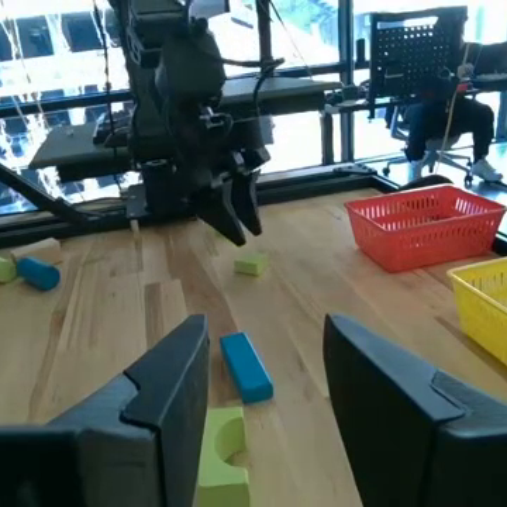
Question: Let's figure out how wide the blue bar at (x=245, y=364) is.
Answer: Approx. 2.7 centimeters.

Question: Order the blue bar at (x=245, y=364) and the green block at (x=223, y=448) by distance to the camera: which is closest?
Answer: The green block.

